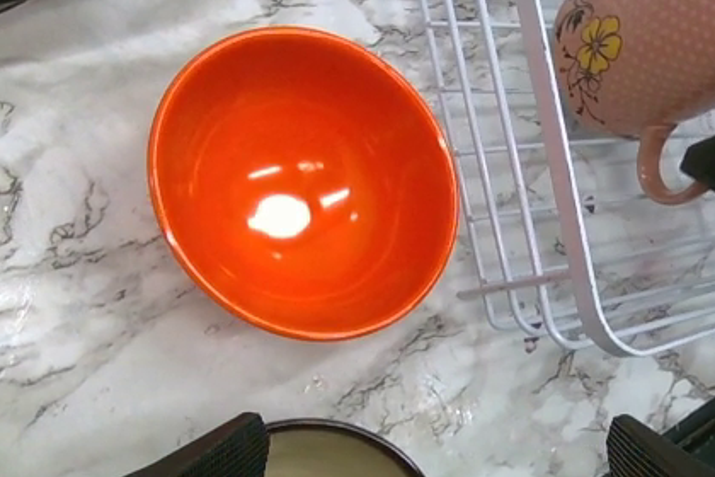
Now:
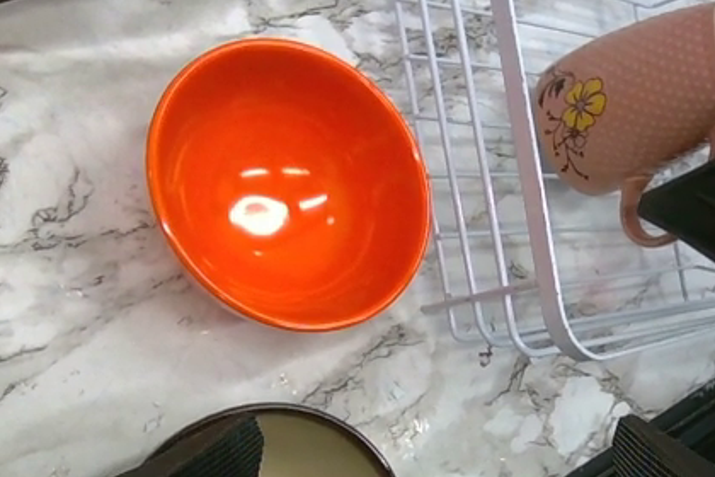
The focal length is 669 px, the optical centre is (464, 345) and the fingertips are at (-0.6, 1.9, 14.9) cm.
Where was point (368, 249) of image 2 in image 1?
[394, 244]
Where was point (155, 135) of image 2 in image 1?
[156, 143]
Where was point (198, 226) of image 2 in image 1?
[213, 233]
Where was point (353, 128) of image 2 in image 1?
[370, 114]
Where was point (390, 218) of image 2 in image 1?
[416, 209]
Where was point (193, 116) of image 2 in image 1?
[197, 118]
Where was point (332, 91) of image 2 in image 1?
[344, 76]
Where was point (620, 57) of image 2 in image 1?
out of view
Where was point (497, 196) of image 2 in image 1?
[534, 169]
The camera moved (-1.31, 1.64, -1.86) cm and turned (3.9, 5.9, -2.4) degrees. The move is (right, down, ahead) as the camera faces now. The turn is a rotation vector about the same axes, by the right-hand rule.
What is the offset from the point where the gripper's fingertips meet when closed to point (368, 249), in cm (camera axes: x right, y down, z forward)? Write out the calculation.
In image 1: (394, 244)
Lens distortion: small
With the camera's turn undone = (394, 244) rotated by (-3.9, -5.9, 2.4) degrees = (328, 285)
Shift in x = 328 - 368 = -40 px
Pixels from centre = 328 - 464 = -136 px
Depth = (focal length × move right - pixels from centre × move ahead) / shift = (669 × (-1.31) - (-136) × (-1.86)) / (-40) = (-876.39 - 252.96) / (-40) = -1129.35 / (-40) = 28.2 cm
Right of the camera = (x - centre x) × depth / focal length = (368 - 464) × 28.2 / 669 = -4.0 cm
Down from the camera = (y - centre y) × depth / focal length = (249 - 345) × 28.2 / 669 = -4.0 cm
From the fingertips = (right, down, depth) - fingertips = (-4.0, -4.0, 28.2) - (-0.6, 1.9, 14.9) = (-3.4, -5.9, 13.3) cm
Between the fingers? no
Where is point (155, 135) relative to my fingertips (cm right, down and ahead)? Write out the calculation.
In image 1: (156, 143)
Lens distortion: small
With the camera's turn undone = (156, 143) rotated by (-3.9, -5.9, 2.4) degrees = (83, 168)
Shift in x = 83 - 155 = -72 px
Pixels from centre = 83 - 464 = -381 px
Depth = (focal length × move right - pixels from centre × move ahead) / shift = (669 × (-1.31) - (-381) × (-1.86)) / (-72) = (-876.39 - 708.66) / (-72) = -1585.05 / (-72) = 22.0 cm
Right of the camera = (x - centre x) × depth / focal length = (155 - 464) × 22.0 / 669 = -10.2 cm
Down from the camera = (y - centre y) × depth / focal length = (135 - 345) × 22.0 / 669 = -6.9 cm
From the fingertips = (right, down, depth) - fingertips = (-10.2, -6.9, 22.0) - (-0.6, 1.9, 14.9) = (-9.6, -8.8, 7.1) cm
Between the fingers? no
